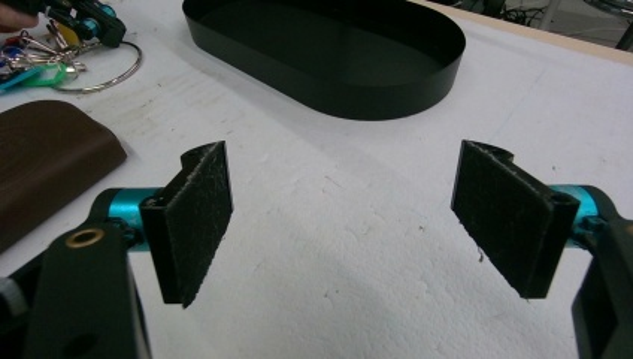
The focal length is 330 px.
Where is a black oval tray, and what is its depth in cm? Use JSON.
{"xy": [362, 57], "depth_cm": 30.0}
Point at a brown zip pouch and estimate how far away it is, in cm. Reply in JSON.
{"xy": [61, 151], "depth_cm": 19.1}
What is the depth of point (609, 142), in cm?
21.3
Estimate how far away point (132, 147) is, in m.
0.231
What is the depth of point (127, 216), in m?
0.078
